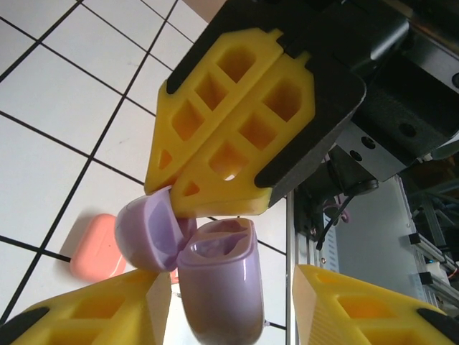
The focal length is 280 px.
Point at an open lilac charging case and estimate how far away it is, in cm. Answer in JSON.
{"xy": [219, 284], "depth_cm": 6.5}
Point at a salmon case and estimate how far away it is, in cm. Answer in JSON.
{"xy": [97, 244], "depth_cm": 24.0}
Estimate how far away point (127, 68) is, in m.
0.370
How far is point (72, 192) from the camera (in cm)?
26.4
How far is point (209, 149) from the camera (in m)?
0.089
